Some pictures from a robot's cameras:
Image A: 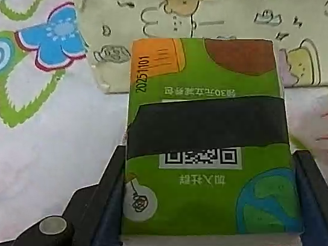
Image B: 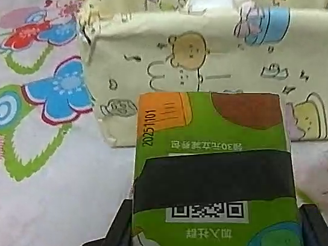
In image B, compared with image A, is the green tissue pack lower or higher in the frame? lower
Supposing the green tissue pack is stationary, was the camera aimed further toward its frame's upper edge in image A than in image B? no
